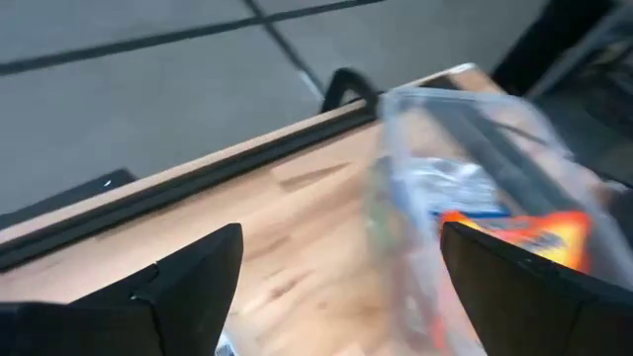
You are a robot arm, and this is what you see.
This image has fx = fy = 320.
What's the z-distance of the spot at (516, 171) from the camera in m?
=> 0.353 m
What distance is the spot at (267, 104) from the camera at in m?
=> 1.663 m
Judging by depth only, is the spot at (310, 270) nearer to the viewer than the spot at (552, 317)? Yes or no?
=> no
depth from camera for the spot at (133, 240)
(Unit: m)
=> 0.334 m
